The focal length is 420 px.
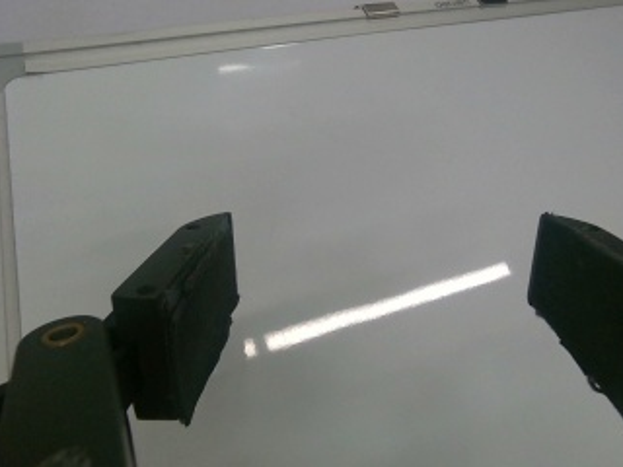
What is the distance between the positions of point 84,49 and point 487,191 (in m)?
0.18

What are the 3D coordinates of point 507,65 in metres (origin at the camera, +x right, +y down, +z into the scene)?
(0.102, -0.088, 0.213)

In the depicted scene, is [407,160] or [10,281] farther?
[407,160]

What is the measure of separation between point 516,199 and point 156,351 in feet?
0.50

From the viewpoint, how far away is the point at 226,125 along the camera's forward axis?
173 mm

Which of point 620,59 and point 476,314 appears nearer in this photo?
point 476,314

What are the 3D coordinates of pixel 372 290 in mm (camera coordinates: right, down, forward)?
(21, 20, 144)

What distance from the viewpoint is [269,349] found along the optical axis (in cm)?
13.1

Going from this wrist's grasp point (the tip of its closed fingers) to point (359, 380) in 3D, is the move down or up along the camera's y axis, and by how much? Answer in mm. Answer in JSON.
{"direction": "down", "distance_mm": 43}

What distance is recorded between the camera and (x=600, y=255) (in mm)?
74

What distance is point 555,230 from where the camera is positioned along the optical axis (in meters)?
0.09

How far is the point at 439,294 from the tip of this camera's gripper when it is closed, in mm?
48

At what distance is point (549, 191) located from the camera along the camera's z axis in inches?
6.85

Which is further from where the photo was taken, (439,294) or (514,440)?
(439,294)

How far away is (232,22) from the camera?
0.20m

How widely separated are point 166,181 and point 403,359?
4.08 inches

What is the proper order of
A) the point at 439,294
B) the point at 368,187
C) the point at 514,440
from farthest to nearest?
the point at 368,187
the point at 439,294
the point at 514,440

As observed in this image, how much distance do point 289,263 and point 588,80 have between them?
19.4cm

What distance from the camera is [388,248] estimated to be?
6.01 inches

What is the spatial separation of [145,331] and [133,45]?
16.0 centimetres

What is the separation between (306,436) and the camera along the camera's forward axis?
12.0 cm

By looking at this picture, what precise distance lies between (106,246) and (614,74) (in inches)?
10.35

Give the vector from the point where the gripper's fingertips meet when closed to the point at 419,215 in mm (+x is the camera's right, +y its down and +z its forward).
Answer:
(24, -9, 51)

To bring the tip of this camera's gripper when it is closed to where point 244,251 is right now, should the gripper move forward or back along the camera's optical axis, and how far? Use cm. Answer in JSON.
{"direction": "forward", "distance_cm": 3.6}

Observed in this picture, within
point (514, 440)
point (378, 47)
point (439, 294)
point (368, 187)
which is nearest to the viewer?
point (514, 440)

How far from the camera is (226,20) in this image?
0.689 ft

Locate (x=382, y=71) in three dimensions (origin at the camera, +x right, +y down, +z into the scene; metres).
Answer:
(0.034, -0.078, 0.200)
